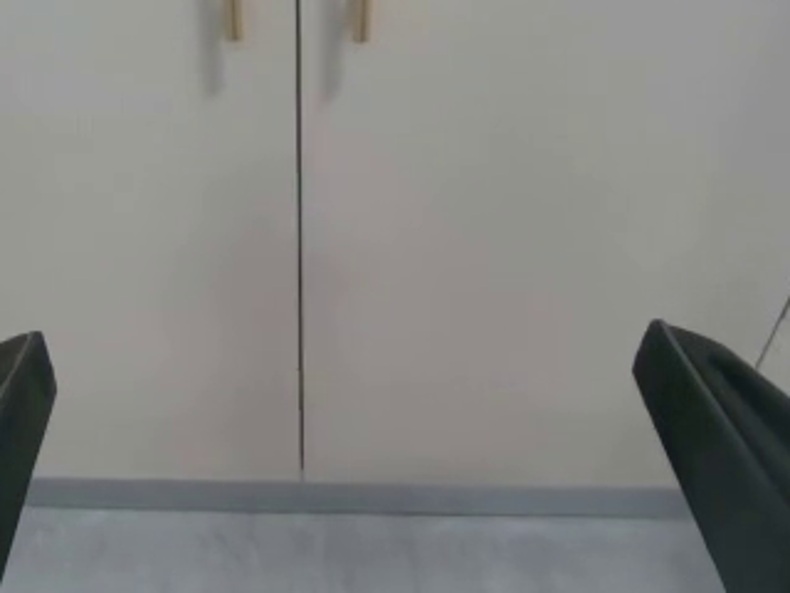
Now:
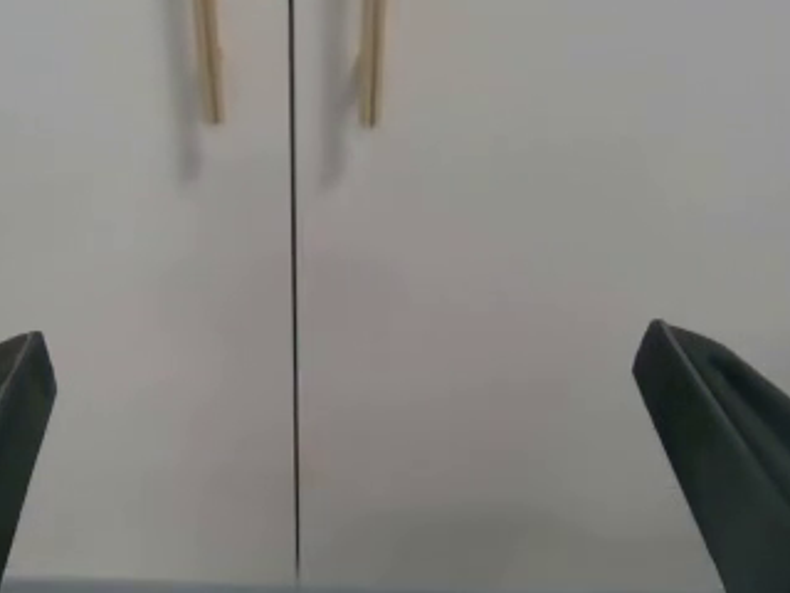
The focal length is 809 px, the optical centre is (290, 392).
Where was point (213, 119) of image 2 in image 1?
[232, 37]
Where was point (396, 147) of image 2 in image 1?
[382, 64]
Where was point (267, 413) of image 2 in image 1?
[275, 311]
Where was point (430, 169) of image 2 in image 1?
[411, 83]
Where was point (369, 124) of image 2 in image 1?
[361, 41]
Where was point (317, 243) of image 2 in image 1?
[317, 151]
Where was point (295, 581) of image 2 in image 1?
[299, 477]
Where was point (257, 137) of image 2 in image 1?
[268, 56]
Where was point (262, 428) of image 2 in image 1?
[270, 326]
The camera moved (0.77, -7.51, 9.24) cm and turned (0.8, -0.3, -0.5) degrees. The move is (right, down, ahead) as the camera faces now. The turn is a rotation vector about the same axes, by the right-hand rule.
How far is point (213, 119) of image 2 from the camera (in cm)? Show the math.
In image 1: (232, 37)
Lens distortion: small
Corrected for the turn = (232, 37) rotated by (-0.8, 0.3, 0.5) degrees = (240, 50)
Parallax in y = 50 - 119 = -69 px
Pixels from centre = 50 - 392 = -342 px
Depth = (focal length × move down - pixels from centre × move ahead) / parallax = (809 × (-7.51) - (-342) × 9.24) / (-69) = (-6075.59 - (-3160.08)) / (-69) = -2915.51 / (-69) = 42.3 cm
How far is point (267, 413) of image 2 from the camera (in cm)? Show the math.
In image 1: (275, 311)
Lens distortion: small
Corrected for the turn = (275, 311) rotated by (-0.8, 0.3, 0.5) degrees = (280, 322)
Parallax in y = 322 - 413 = -91 px
Pixels from centre = 322 - 392 = -70 px
Depth = (focal length × move down - pixels from centre × move ahead) / parallax = (809 × (-7.51) - (-70) × 9.24) / (-91) = (-6075.59 - (-646.8)) / (-91) = -5428.79 / (-91) = 59.7 cm
